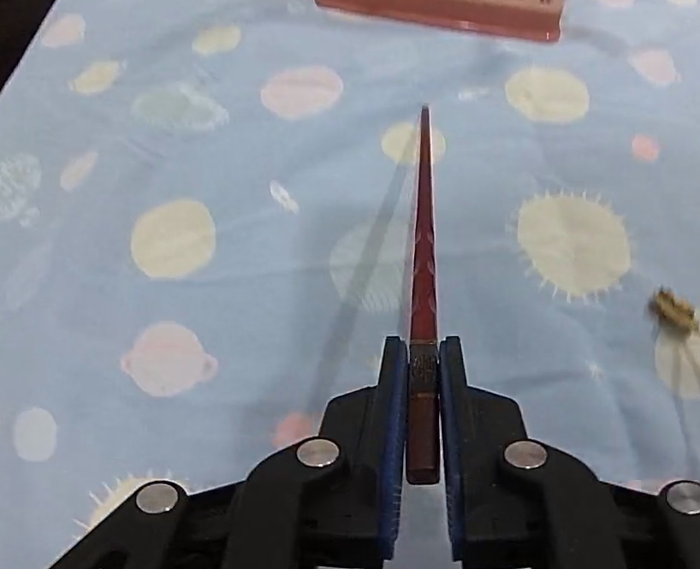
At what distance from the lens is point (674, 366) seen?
0.208m

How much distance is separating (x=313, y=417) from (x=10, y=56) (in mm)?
573

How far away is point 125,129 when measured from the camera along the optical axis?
0.946 ft

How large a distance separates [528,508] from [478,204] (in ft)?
0.683

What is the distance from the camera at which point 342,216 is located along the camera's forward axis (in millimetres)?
256

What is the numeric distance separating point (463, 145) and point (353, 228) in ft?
0.271

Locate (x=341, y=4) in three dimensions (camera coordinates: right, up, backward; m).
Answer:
(-0.011, 0.203, -0.347)

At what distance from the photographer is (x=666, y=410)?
0.651 ft

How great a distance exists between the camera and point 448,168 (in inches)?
10.66

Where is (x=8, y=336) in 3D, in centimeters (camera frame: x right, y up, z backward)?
(-17.3, -3.2, -22.5)

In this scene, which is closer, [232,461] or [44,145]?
[232,461]

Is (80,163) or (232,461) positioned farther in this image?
(80,163)

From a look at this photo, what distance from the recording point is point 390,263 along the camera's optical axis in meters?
0.243

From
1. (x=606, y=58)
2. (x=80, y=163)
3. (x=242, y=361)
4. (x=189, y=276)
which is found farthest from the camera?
(x=606, y=58)

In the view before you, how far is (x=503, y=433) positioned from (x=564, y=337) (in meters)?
0.155

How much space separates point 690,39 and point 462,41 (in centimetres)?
20.1

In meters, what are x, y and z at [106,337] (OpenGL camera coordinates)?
(-0.113, -0.027, -0.226)

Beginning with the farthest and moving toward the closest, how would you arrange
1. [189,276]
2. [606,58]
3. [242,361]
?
[606,58]
[189,276]
[242,361]

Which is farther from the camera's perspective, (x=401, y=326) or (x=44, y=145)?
(x=44, y=145)

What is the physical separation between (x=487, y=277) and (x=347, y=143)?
0.352 feet

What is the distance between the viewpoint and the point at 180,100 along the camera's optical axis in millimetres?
298

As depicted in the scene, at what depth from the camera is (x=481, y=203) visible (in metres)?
0.258

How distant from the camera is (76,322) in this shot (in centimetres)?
22.9
